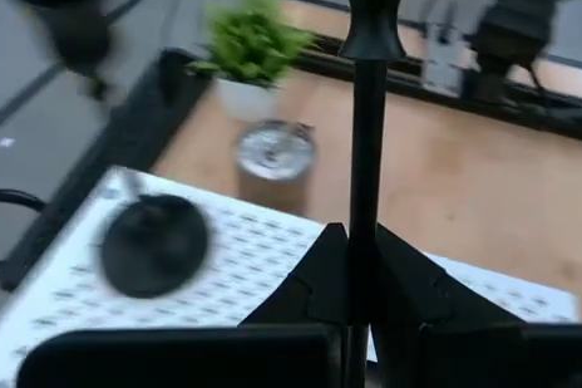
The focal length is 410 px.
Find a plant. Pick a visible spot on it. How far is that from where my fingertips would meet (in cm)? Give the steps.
Where the fingertips would meet: pixel (348, 237), depth ≈ 11.0 cm
Plant: pixel (255, 48), depth ≈ 42.7 cm
Ahead = object depth - fingertip depth = 42.7 - 11.0 = 31.7 cm
Right of the fingertips ≈ -6.8 cm
Down from the fingertips ≈ -14.3 cm
Distance = √(ahead² + right² + down²) = √(31.7² + (-6.8)² + (-14.3)²) = 35.4 cm
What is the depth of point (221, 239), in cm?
25.8
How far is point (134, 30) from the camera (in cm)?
205.5
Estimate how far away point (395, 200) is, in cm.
46.4
